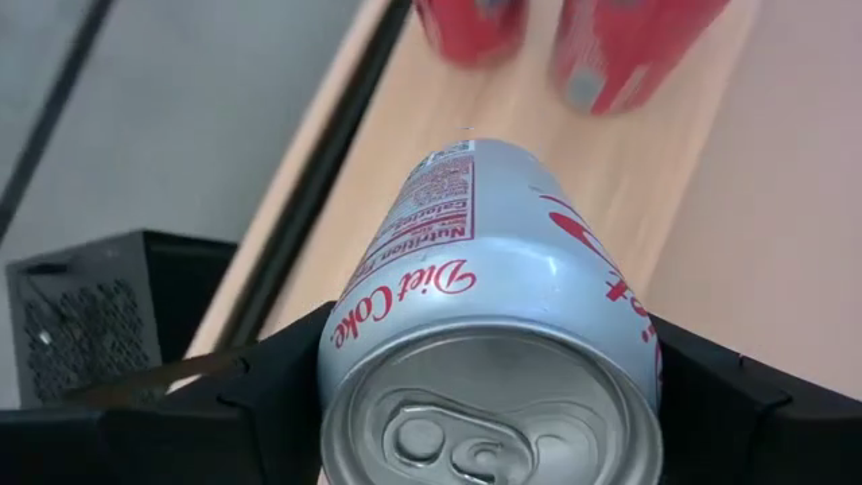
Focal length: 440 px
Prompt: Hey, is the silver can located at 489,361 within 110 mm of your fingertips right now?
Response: Yes.

